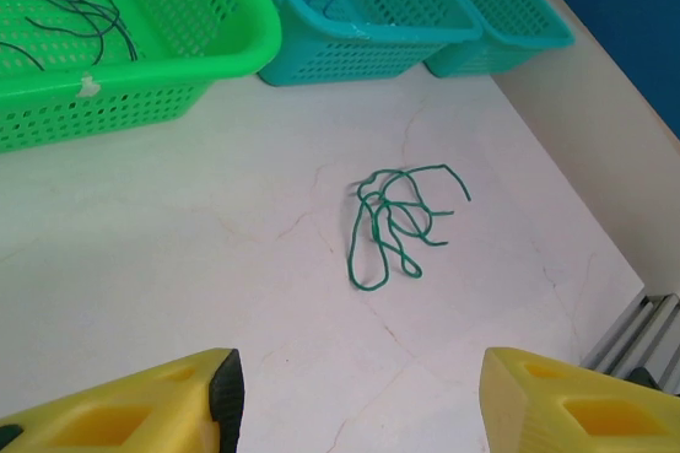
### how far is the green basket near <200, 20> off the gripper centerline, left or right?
Left by 11.6cm

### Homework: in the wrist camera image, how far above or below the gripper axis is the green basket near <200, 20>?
Up by 3.3cm

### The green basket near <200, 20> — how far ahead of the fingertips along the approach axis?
30.5cm

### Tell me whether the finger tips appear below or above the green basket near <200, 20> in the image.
Below

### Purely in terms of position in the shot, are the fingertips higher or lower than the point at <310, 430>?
Higher

